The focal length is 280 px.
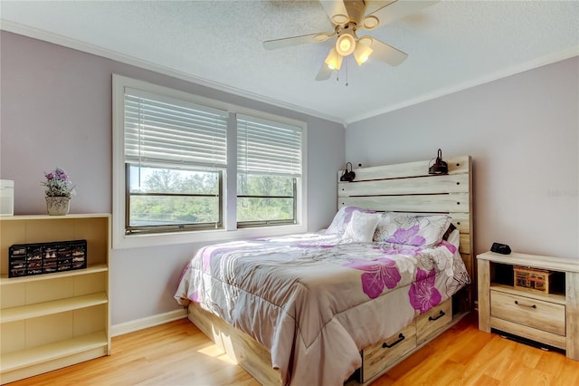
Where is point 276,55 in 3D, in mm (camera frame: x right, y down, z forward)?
(-115, -1197, 2414)

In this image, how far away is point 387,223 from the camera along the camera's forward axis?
3021mm

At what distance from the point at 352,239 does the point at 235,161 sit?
5.09 feet

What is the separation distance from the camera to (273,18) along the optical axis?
1920mm

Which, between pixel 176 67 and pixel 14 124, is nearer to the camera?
pixel 14 124

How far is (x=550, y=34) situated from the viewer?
6.97 feet

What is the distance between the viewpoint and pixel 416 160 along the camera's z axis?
11.3 feet

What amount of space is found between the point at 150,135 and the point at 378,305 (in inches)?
94.1

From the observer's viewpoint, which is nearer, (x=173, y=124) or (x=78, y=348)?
(x=78, y=348)

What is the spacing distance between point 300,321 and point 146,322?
1.81 metres

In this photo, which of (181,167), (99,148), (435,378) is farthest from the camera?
(181,167)

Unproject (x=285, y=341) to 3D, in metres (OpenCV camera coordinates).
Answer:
(-0.02, 0.76, 1.43)

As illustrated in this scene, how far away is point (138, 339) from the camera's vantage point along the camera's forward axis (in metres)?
2.31

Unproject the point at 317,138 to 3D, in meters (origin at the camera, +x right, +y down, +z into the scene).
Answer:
(0.41, -0.78, 3.96)

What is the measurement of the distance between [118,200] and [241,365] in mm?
1681

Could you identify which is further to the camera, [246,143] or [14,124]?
[246,143]

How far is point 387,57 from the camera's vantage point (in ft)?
6.50

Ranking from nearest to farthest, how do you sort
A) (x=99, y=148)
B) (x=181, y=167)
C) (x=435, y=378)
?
(x=435, y=378)
(x=99, y=148)
(x=181, y=167)

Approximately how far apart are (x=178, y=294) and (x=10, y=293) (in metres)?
1.14

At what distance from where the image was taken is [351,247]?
2.56 meters

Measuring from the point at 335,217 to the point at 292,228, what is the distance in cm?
62

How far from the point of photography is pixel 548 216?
2.47m

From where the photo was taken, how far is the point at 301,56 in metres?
2.42
